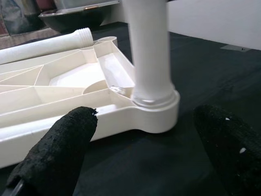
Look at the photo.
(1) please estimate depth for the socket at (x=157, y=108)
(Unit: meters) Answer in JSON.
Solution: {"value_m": 0.170}
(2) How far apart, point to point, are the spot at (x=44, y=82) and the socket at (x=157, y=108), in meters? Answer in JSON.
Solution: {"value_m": 0.226}
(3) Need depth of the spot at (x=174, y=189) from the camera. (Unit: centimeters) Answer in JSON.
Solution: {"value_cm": 14.1}
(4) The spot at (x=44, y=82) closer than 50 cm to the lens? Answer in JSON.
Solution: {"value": true}
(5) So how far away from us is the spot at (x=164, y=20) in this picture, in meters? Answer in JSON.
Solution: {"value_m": 0.140}
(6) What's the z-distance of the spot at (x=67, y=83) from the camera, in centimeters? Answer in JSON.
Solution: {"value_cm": 30.9}
